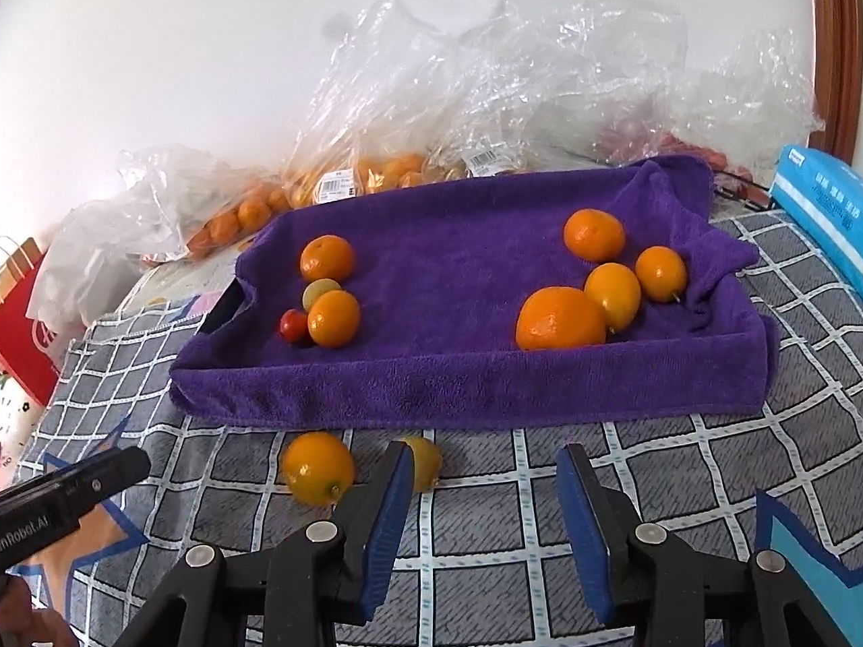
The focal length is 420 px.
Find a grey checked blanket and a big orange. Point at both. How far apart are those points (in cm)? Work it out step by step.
Grey checked blanket: at (489, 570), depth ≈ 14.3 cm
Big orange: at (560, 320), depth ≈ 18.3 cm
Offset in the image plane ≈ 10.2 cm
Depth offset = 18.3 − 14.3 = 4.0 cm
Distance = √(offset in the image plane² + depth offset²) = √(10.2² + 4.0²) = 11.0 cm
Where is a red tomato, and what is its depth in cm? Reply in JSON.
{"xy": [293, 324], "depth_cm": 23.4}
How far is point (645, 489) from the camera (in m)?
0.15
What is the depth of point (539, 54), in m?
0.28
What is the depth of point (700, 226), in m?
0.23
